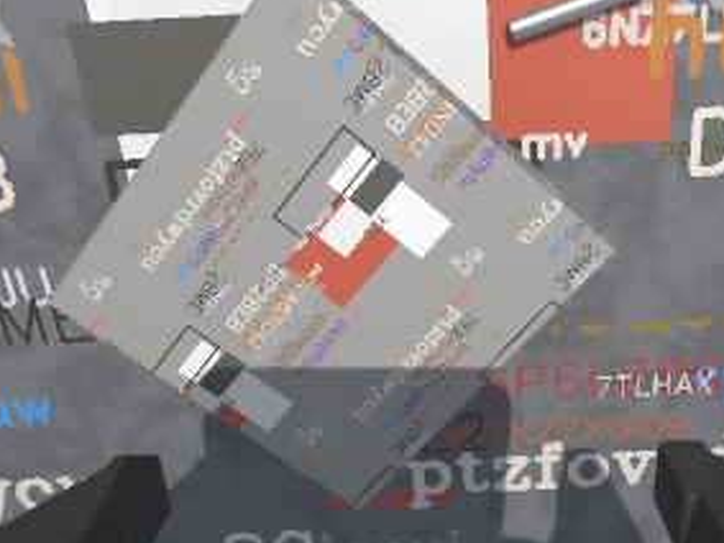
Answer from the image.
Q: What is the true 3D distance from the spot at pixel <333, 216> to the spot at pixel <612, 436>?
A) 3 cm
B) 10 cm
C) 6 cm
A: B)
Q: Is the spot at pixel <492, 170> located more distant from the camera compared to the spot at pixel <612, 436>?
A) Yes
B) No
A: B)
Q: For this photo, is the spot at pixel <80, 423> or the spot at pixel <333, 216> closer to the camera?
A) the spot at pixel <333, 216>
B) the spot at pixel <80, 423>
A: A)
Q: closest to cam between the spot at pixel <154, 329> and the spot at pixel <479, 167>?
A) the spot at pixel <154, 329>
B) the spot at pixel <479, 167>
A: B)
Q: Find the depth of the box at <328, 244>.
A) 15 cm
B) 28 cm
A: A)
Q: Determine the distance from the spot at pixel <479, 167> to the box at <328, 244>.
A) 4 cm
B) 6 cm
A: A)
